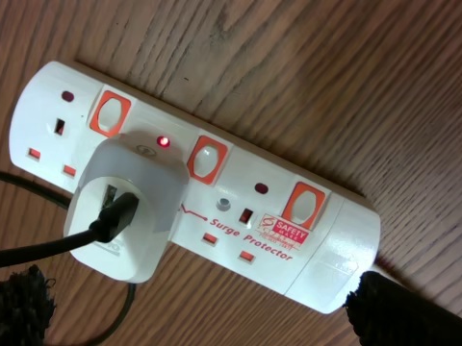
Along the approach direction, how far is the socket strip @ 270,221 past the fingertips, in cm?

6

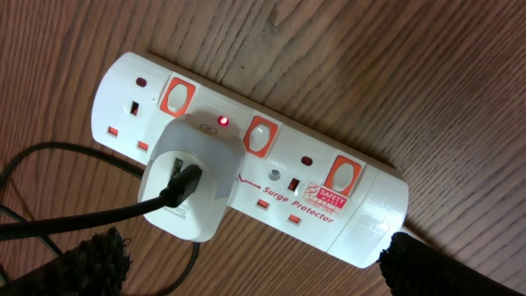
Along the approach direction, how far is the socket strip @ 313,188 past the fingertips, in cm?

6

